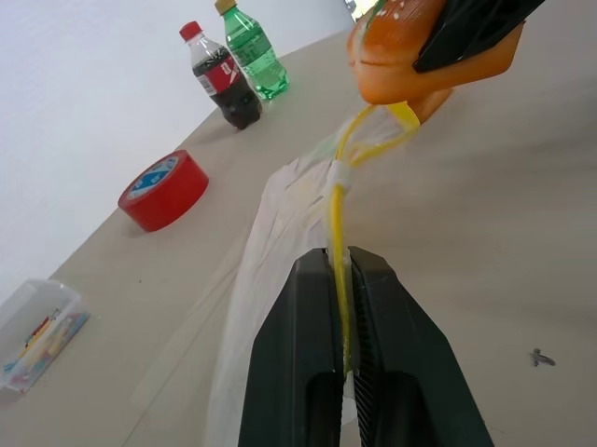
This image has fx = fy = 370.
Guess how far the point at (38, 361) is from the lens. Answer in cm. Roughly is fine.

Approx. 35 centimetres.

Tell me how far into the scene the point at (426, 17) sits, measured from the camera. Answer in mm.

Approx. 133 millimetres.

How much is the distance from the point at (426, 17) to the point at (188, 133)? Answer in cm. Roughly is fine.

Approx. 73 centimetres.

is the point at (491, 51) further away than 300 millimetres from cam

No.

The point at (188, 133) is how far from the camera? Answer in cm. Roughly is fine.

Approx. 79 centimetres.

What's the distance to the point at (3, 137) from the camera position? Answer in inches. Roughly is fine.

Approx. 22 inches.

